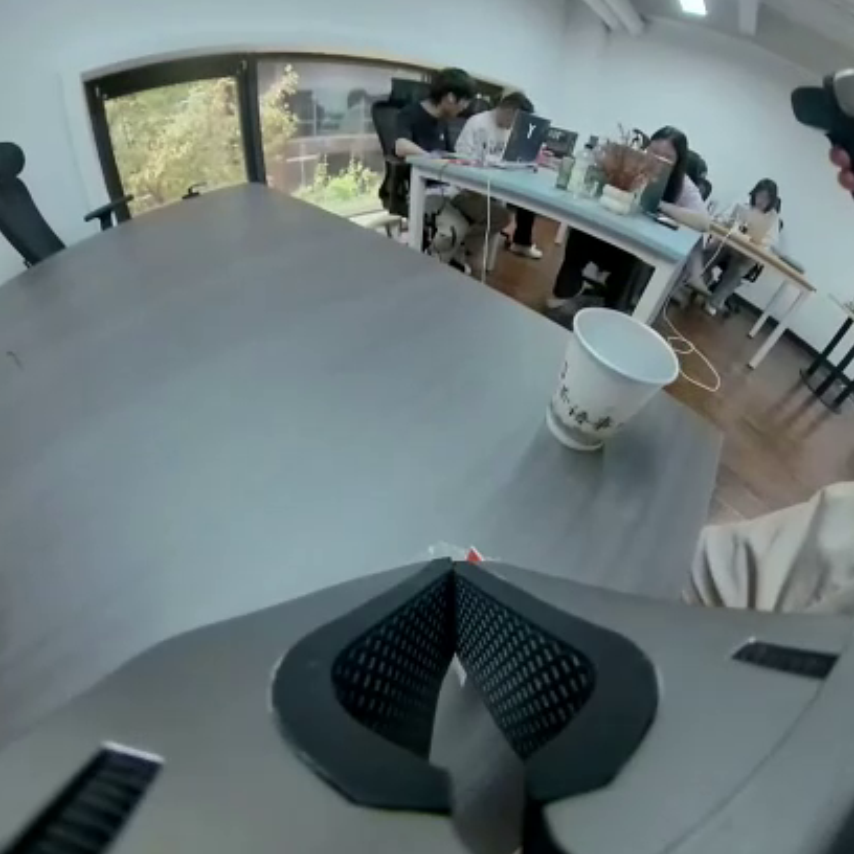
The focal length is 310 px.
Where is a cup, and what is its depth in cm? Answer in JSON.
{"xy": [610, 377], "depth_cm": 18.5}
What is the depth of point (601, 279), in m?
1.996
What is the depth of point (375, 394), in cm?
25.4
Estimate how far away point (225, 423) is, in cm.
21.1
